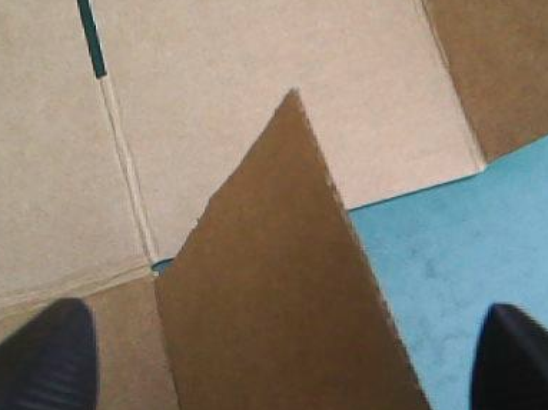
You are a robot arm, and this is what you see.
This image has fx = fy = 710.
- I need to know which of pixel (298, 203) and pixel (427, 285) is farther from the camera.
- Pixel (427, 285).
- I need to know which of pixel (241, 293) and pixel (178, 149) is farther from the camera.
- Pixel (178, 149).
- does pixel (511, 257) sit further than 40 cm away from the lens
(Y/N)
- N.
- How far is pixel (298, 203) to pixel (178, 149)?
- 8.6 cm.
